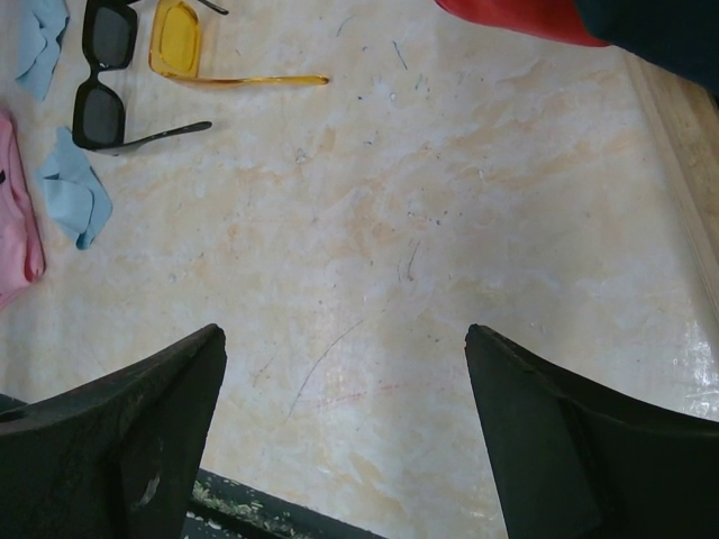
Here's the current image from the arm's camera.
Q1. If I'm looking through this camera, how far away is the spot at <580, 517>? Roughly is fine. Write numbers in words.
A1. eight centimetres

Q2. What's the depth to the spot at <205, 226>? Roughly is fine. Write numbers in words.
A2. thirty-eight centimetres

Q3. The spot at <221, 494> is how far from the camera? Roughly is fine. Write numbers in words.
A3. thirty-nine centimetres

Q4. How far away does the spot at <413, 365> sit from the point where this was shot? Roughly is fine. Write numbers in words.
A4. twenty-nine centimetres

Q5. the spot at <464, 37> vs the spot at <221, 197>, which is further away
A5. the spot at <221, 197>

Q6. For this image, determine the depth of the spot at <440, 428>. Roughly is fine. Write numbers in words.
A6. twenty-eight centimetres

